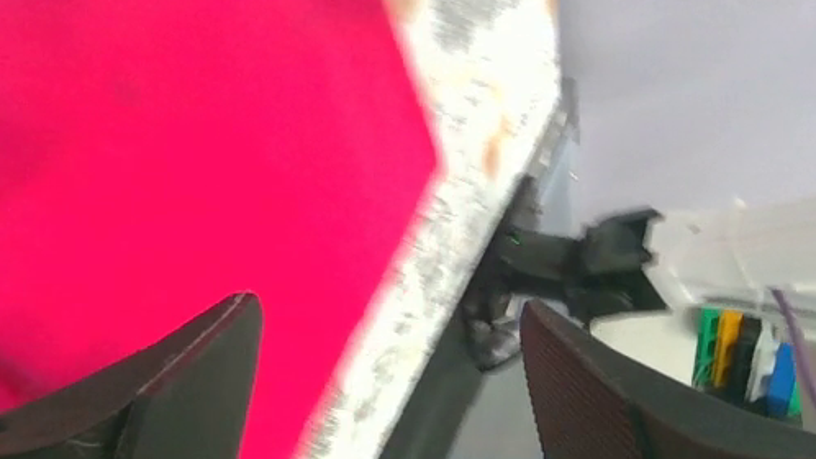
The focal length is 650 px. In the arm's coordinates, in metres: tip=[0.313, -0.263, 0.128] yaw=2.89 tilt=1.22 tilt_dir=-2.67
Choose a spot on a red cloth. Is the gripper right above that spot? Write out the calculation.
Red cloth: at (153, 117)
Going straight down, the gripper lands at: (91, 260)
Error right in the image ≈ 0.024 m
Error up in the image ≈ 0.041 m
Image right, in the arm's axes = (cos(yaw), sin(yaw)) = (cos(2.89), sin(2.89)) = (-0.969, 0.249)
Image up, in the arm's axes = (-sin(yaw), cos(yaw)) = (-0.249, -0.969)
Move = error right · image right + error up · image up = 0.024 · (-0.969, 0.249) + 0.041 · (-0.249, -0.969) = (-0.033, -0.034) m
Goal = tip + move = (0.313, -0.263) + (-0.033, -0.034) = (0.280, -0.297) m
Length of the move = √((-0.033)² + (-0.034)²) = 0.047 m
Lined up (within 0.02 m)? 0.047 ≥ 0.02, so no
